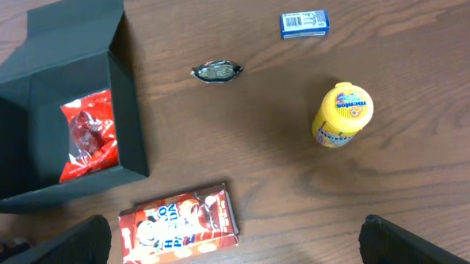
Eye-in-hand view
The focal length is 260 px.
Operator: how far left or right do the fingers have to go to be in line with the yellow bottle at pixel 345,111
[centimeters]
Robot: Right by 13 centimeters
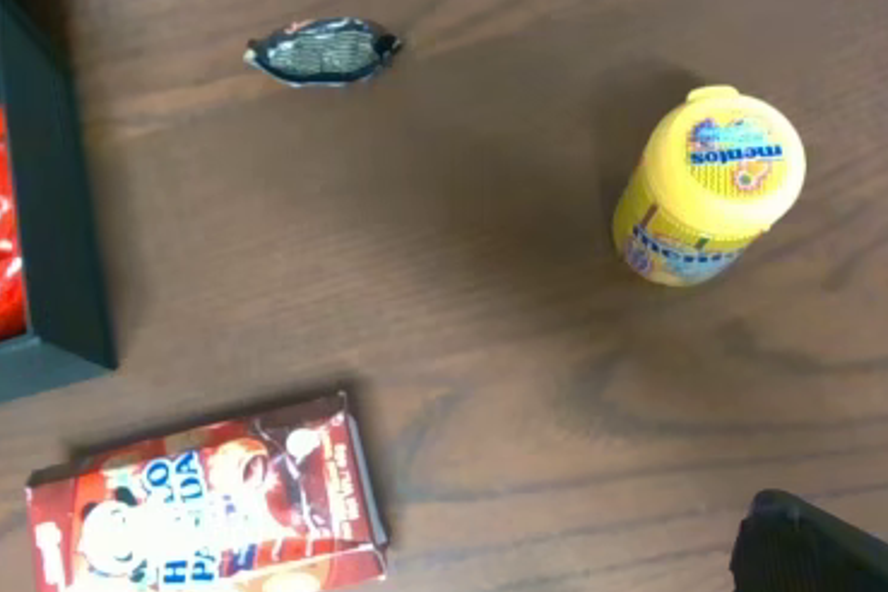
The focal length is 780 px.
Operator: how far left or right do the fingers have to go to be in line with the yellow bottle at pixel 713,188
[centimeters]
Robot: Right by 13 centimeters
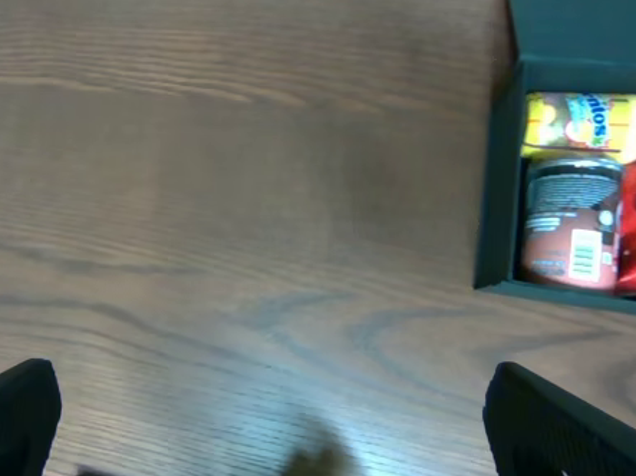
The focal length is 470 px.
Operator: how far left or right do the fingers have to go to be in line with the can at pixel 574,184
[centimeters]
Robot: Right by 23 centimeters
